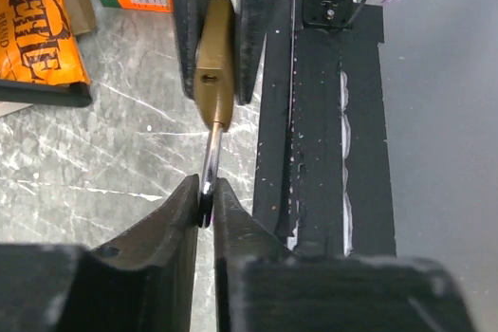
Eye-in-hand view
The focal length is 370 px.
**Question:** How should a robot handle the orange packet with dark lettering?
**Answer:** It should grip the packet gently so that it doesn't burst or crush what's inside.

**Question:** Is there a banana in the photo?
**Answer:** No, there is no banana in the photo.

**Question:** How far does the chips bag located at (14, 45) sit to either side of the jaws, in millimeters? Return JSON. Positive means left.
**Answer:** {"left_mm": 232}

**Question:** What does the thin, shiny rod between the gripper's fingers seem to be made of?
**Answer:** Silvery metal

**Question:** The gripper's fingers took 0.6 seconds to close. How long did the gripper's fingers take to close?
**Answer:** The gripper's fingers took 0.6 seconds to close.

